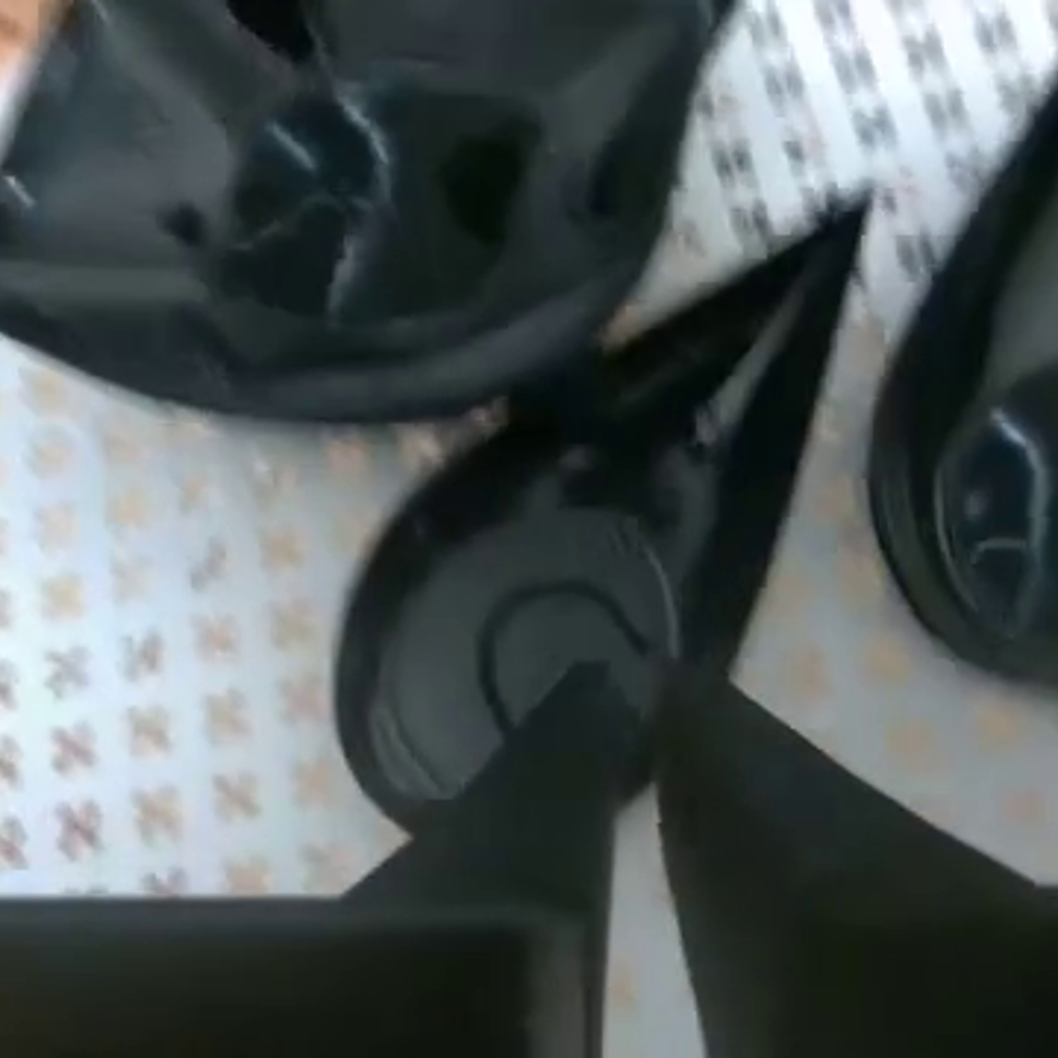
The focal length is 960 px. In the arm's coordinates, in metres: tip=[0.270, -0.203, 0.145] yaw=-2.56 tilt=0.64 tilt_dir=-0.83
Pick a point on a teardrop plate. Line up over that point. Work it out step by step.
Teardrop plate: pixel (495, 574)
Where the gripper would land: (645, 717)
Gap right in the image ≈ -0.021 m
Gap up in the image ≈ 0.020 m
Image right, in the arm's axes = (cos(yaw), sin(yaw)) = (cos(-2.56), sin(-2.56)) = (-0.836, -0.549)
Image up, in the arm's axes = (-sin(yaw), cos(yaw)) = (0.549, -0.836)
Move = gap right * image right + gap up * image up = -0.021 * (-0.836, -0.549) + 0.020 * (0.549, -0.836) = (0.029, -0.005) m
Goal = tip + move = (0.270, -0.203) + (0.029, -0.005) = (0.299, -0.208) m
Distance to move = sqrt(0.029^2 + (-0.005)^2) = 0.029 m
Lined up already (within 0.02 m)? 0.029 >= 0.02, so no
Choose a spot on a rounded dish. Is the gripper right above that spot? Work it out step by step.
Rounded dish: pixel (321, 177)
Where the gripper would land: (645, 717)
Gap right in the image ≈ -0.038 m
Gap up in the image ≈ 0.063 m
Image right, in the arm's axes = (cos(yaw), sin(yaw)) = (cos(-2.56), sin(-2.56)) = (-0.836, -0.549)
Image up, in the arm's axes = (-sin(yaw), cos(yaw)) = (0.549, -0.836)
Move = gap right * image right + gap up * image up = -0.038 * (-0.836, -0.549) + 0.063 * (0.549, -0.836) = (0.066, -0.032) m
Goal = tip + move = (0.270, -0.203) + (0.066, -0.032) = (0.336, -0.235) m
Distance to move = sqrt(0.066^2 + (-0.032)^2) = 0.073 m
Lined up (within 0.02 m)? 0.073 >= 0.02, so no
